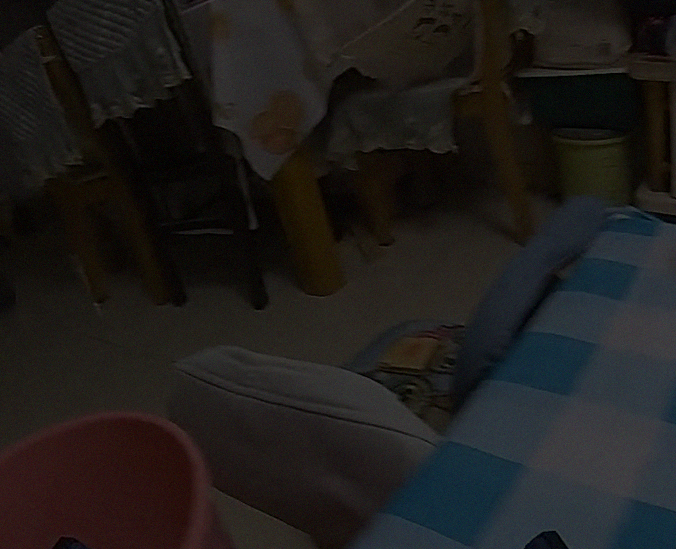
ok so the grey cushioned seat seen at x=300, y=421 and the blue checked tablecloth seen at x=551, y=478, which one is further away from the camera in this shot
the grey cushioned seat
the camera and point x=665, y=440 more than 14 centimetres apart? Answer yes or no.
yes
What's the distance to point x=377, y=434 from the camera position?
32.6 centimetres
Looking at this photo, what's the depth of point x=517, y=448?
28.8 centimetres
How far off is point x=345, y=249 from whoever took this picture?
172.5 centimetres
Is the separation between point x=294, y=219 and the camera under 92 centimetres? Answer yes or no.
no
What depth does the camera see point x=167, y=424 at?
28.5 centimetres
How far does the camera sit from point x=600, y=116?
139.2 centimetres
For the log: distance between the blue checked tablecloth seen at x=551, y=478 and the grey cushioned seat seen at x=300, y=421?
16.2 centimetres
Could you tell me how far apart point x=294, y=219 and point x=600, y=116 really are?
83.1 centimetres
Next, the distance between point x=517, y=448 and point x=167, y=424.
18.1 centimetres
